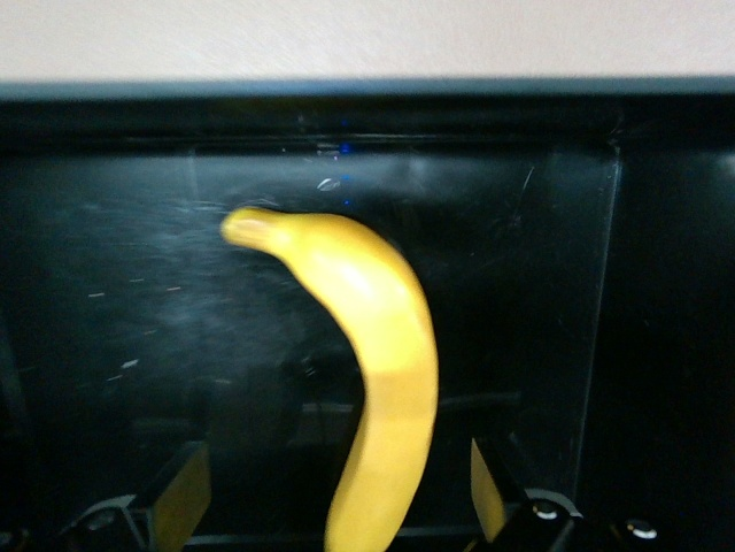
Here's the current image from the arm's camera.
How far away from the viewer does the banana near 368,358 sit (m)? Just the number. 0.188
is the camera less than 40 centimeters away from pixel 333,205 Yes.
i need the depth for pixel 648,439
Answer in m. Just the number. 0.198
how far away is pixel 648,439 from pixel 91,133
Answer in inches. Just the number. 10.5
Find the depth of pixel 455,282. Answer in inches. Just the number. 8.5
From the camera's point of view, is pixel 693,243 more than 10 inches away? No.
